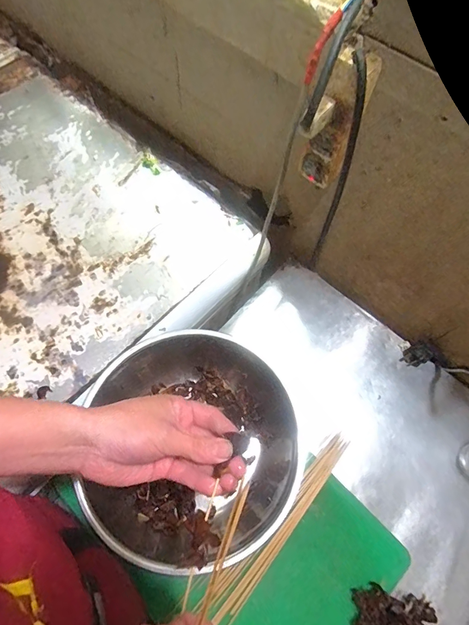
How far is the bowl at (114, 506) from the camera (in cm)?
55.7
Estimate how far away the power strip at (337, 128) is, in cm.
47.4
